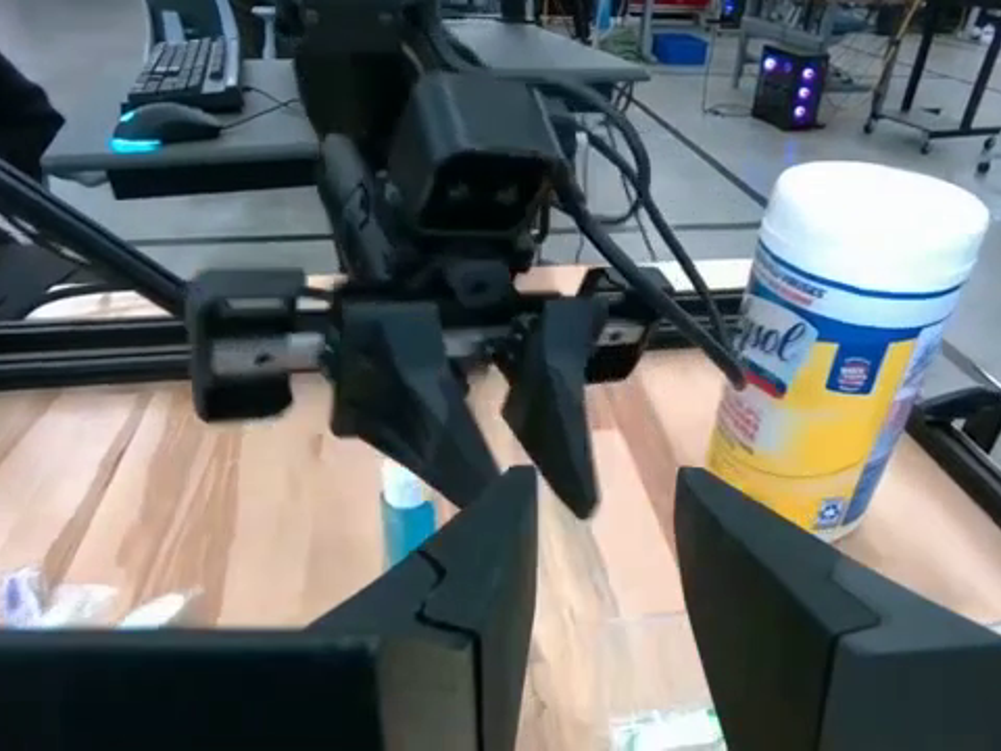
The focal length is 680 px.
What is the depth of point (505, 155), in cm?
21.5
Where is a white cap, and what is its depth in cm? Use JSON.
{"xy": [872, 226], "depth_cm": 32.0}
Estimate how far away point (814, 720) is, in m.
0.062
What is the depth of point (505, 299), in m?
0.258
